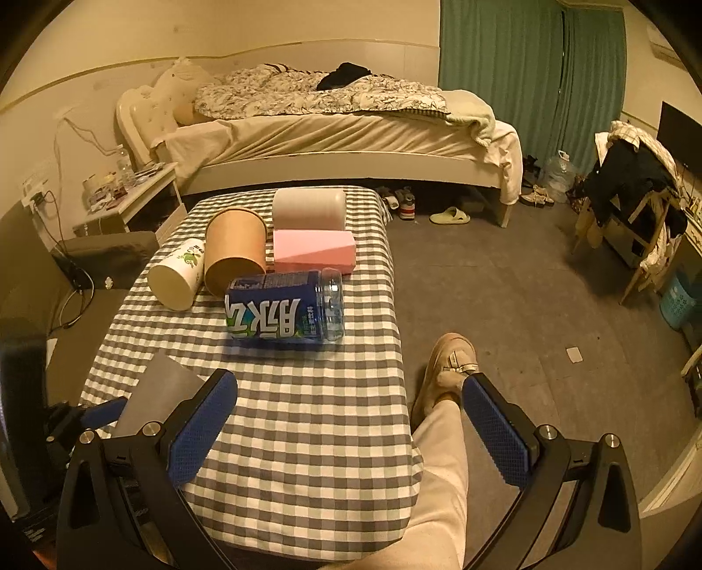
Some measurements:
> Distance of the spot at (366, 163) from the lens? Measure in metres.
about 1.16m
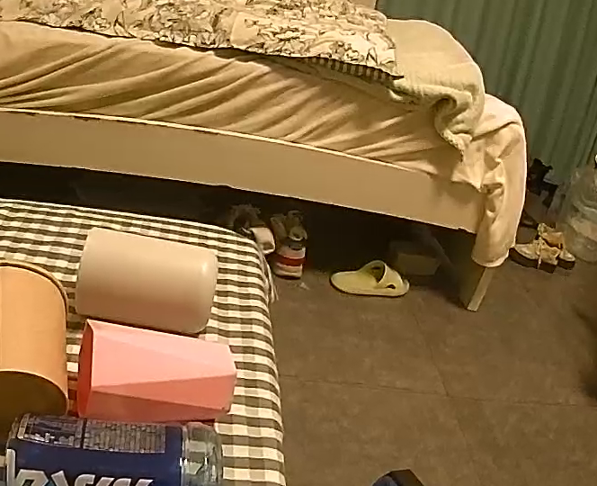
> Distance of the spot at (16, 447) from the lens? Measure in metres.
about 0.23m
